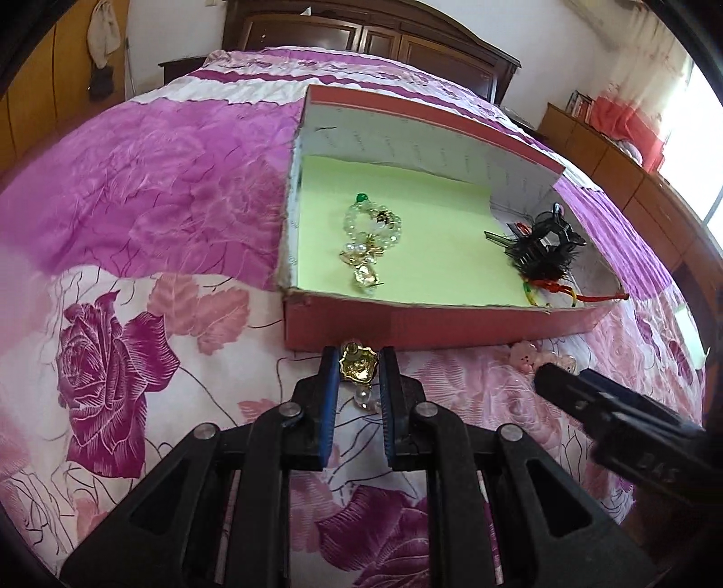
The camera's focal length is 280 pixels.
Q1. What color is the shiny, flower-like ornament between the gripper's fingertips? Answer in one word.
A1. Gold

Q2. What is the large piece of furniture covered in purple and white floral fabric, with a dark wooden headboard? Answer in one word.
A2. Bed

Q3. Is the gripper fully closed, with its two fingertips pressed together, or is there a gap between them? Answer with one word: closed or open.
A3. Open

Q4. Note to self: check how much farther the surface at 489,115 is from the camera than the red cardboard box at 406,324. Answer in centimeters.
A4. 89.9

